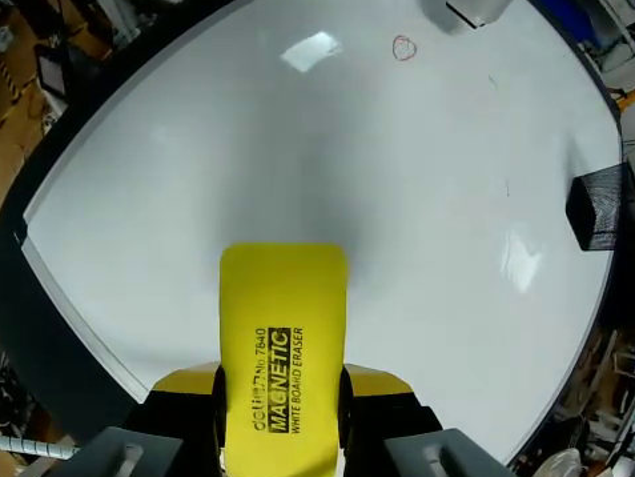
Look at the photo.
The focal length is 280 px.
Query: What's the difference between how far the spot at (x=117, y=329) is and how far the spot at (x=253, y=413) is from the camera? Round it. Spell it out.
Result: eight centimetres
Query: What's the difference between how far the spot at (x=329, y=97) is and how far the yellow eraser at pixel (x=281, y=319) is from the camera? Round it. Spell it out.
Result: eleven centimetres
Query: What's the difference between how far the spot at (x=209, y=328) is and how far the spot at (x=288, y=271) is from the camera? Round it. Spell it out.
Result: eight centimetres
